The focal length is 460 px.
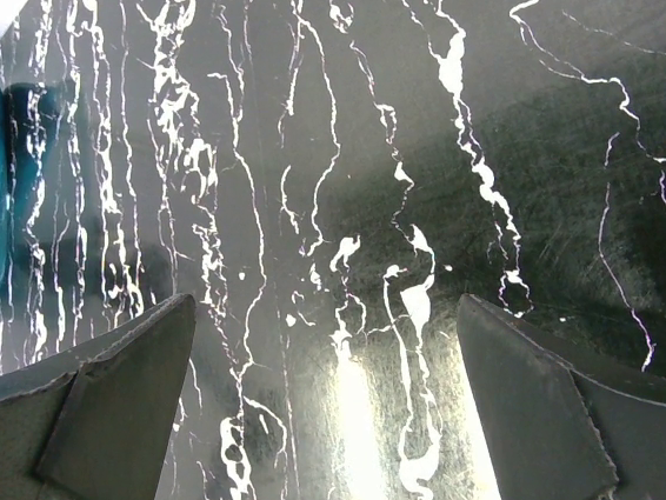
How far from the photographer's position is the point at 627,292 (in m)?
0.16

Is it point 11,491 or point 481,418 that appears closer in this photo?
point 11,491

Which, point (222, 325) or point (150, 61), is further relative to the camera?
point (150, 61)

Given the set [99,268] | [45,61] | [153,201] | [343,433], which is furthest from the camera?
[45,61]

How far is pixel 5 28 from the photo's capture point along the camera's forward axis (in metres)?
0.61

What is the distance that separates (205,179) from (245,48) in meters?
0.09

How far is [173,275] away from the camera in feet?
1.09

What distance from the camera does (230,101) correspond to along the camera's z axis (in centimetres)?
30.4

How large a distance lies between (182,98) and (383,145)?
185 mm

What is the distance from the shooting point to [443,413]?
0.660ft

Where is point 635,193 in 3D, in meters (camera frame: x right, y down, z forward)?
(0.107, -0.020, 0.161)

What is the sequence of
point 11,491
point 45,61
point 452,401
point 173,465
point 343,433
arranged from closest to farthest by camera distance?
1. point 11,491
2. point 452,401
3. point 343,433
4. point 173,465
5. point 45,61

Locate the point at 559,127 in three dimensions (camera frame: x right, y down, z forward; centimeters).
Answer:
(8.8, -4.7, 17.8)

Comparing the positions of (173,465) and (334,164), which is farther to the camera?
(173,465)

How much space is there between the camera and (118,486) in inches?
3.80

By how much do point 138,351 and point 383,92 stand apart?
6.89 inches

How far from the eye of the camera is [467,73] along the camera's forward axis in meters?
0.20

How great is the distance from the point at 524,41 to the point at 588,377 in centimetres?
15.5

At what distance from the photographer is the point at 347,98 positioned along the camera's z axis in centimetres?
24.3

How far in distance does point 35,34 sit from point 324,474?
59.0 centimetres

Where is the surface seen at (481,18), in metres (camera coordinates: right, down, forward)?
(0.065, -0.101, 0.200)

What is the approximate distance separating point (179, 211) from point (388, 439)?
215mm

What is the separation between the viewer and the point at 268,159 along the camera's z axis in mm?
278
